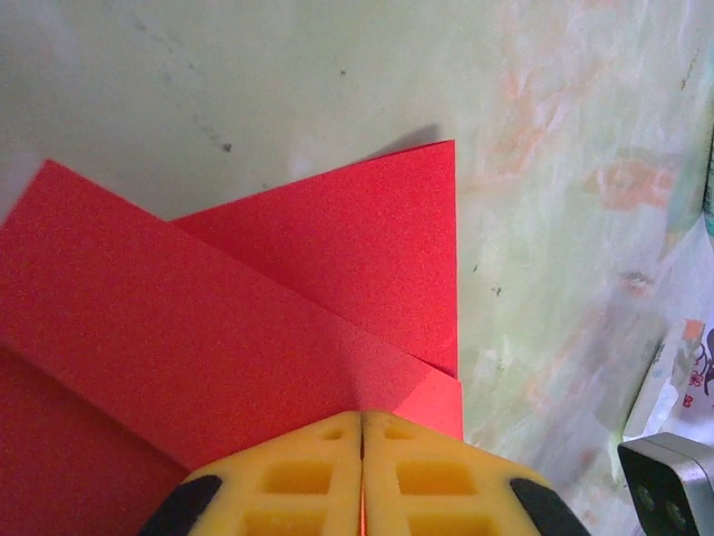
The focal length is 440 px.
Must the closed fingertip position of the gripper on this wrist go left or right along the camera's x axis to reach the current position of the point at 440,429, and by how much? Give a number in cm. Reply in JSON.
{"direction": "right", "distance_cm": 2.1}

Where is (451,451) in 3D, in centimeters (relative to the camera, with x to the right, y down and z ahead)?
(1.5, 3.0, 7.2)

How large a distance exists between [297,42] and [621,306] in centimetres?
22.3

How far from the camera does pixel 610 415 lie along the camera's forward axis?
266 millimetres

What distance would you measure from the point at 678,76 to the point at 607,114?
86 mm

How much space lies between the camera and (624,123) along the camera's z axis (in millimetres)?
167

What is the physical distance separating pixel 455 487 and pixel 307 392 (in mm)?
30

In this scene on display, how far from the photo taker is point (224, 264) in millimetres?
64

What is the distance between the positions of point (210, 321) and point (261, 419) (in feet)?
0.070

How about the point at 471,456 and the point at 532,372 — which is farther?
the point at 532,372

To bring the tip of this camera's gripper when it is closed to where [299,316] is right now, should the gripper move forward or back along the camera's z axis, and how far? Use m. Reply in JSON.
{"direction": "back", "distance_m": 0.019}

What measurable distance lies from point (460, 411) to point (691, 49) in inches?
8.29

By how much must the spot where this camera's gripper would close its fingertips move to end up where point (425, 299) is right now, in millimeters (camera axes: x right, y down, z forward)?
(14, -23, 4)

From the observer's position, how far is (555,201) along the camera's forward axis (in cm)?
13.9

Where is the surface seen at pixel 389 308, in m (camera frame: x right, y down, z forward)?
(0.007, 0.009, 0.091)

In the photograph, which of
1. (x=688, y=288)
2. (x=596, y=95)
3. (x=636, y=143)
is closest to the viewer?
(x=596, y=95)

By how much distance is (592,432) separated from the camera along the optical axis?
24.4 centimetres

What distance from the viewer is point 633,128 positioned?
175mm

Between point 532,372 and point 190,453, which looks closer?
point 190,453

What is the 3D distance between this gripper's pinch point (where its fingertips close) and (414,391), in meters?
0.015

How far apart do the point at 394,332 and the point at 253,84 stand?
0.183 feet

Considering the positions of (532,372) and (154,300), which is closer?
(154,300)

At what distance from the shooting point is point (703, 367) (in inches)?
21.43

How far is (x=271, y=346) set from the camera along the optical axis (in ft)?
0.240

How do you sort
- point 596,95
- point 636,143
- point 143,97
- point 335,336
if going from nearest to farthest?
1. point 143,97
2. point 335,336
3. point 596,95
4. point 636,143

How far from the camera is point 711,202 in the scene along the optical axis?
0.307 m

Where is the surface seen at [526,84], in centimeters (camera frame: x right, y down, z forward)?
(4.3, -4.7, 11.1)
